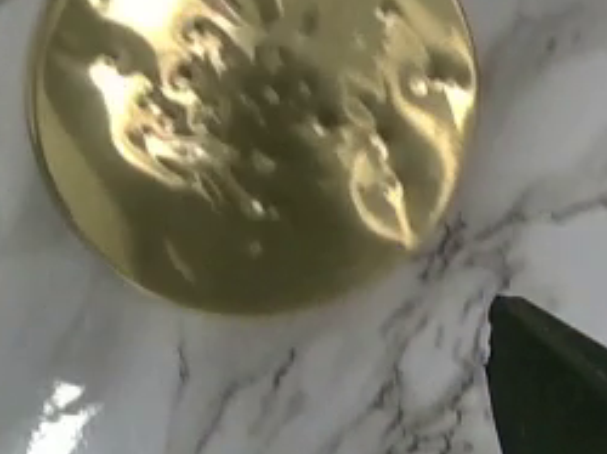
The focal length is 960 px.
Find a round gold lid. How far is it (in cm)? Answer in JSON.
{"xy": [253, 71], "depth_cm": 17.2}
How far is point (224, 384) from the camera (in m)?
0.196
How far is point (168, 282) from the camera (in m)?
0.183
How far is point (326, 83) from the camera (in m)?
0.175
